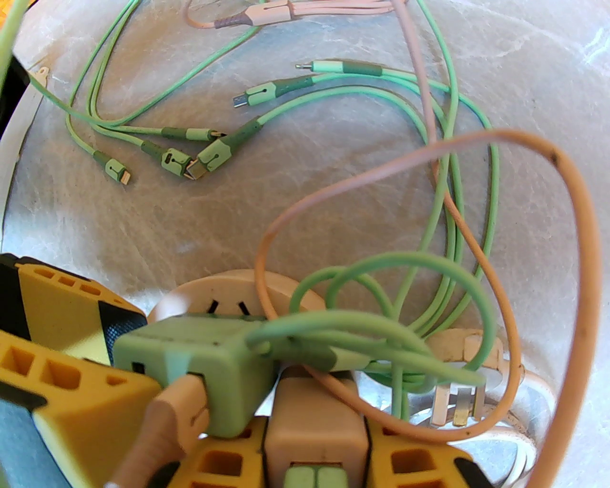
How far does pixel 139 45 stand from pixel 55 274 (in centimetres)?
15.7

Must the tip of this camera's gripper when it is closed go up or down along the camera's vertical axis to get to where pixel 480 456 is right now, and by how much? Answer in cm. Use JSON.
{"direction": "down", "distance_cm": 6.3}

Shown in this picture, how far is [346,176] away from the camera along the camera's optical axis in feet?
0.45

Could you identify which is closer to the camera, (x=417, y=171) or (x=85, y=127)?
(x=417, y=171)

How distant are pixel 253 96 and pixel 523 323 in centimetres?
17.2

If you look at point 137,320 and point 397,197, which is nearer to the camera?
point 137,320

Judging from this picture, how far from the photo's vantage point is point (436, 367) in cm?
7.2

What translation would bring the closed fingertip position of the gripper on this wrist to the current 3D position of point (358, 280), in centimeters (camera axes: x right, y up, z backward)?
(1.9, 4.1, -3.9)

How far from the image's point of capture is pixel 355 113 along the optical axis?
13.5 cm

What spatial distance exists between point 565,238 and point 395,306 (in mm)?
103

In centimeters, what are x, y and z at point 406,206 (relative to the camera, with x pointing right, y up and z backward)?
(4.4, 2.4, -13.4)

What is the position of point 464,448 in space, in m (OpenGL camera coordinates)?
(0.087, -0.103, -0.135)

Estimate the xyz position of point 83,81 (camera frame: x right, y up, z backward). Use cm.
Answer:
(-16.3, 13.1, -15.7)

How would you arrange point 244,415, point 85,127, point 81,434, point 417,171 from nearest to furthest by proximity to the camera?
1. point 81,434
2. point 244,415
3. point 417,171
4. point 85,127

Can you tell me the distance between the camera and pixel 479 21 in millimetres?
121

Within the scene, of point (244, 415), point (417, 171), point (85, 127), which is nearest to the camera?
point (244, 415)

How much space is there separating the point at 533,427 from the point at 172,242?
22.7 cm

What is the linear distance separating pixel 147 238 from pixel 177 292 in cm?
5.2

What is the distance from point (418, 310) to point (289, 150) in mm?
92

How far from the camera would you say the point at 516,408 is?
0.426 ft

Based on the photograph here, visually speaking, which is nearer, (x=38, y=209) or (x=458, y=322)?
(x=458, y=322)

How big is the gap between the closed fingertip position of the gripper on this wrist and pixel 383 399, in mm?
63

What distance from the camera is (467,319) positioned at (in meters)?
0.13

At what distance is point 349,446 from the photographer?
0.205 ft

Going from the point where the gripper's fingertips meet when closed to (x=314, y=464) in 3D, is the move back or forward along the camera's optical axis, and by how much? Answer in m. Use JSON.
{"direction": "back", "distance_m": 0.027}

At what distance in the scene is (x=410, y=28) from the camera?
12.8 centimetres

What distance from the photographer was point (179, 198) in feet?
0.48
